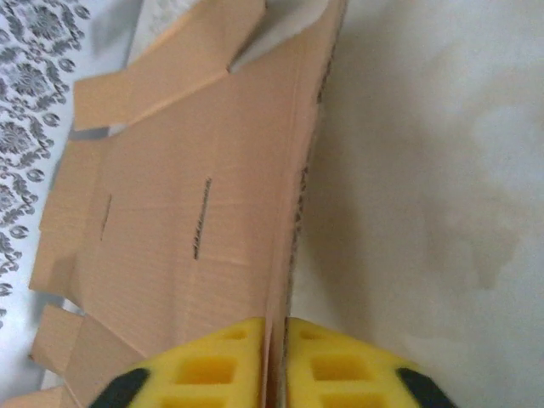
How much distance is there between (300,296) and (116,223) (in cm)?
18.5

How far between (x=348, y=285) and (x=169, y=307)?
0.336 ft

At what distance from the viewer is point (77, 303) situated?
0.270 meters

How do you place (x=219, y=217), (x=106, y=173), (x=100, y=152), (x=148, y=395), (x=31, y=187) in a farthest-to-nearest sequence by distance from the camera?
(x=31, y=187)
(x=100, y=152)
(x=106, y=173)
(x=219, y=217)
(x=148, y=395)

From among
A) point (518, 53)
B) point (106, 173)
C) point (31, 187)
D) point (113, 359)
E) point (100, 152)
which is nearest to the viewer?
point (518, 53)

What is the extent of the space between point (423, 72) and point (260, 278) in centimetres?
8.4

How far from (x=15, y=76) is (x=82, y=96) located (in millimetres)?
102

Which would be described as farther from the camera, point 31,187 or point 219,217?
point 31,187

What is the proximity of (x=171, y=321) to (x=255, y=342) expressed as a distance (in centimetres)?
10.0

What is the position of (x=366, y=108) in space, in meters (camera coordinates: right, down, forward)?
(0.030, -0.031, 0.104)

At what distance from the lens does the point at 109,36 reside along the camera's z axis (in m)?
0.367

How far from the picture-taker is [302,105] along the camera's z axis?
0.124m

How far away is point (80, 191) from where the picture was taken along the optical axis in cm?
31.5

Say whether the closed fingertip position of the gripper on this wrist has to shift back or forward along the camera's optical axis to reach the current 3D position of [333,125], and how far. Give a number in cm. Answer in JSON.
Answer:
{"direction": "forward", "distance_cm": 1.9}

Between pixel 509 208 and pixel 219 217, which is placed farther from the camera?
pixel 219 217

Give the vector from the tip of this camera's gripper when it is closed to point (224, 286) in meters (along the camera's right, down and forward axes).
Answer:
(-0.020, -0.003, 0.042)

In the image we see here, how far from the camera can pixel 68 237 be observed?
12.11 inches

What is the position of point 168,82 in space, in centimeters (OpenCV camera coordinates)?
(-6.8, -8.2, 21.9)

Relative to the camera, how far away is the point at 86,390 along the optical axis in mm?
210

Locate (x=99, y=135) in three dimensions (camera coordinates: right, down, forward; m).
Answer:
(-0.171, -0.072, 0.330)

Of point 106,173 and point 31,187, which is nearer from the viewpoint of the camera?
point 106,173

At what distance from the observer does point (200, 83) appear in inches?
7.49

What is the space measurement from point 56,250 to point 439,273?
1.088 feet

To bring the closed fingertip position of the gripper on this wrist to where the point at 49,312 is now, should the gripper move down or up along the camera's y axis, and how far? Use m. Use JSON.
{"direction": "down", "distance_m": 0.052}

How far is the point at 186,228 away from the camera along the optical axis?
0.552 ft

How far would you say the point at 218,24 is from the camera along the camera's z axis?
0.175m

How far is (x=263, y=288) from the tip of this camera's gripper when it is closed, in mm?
27
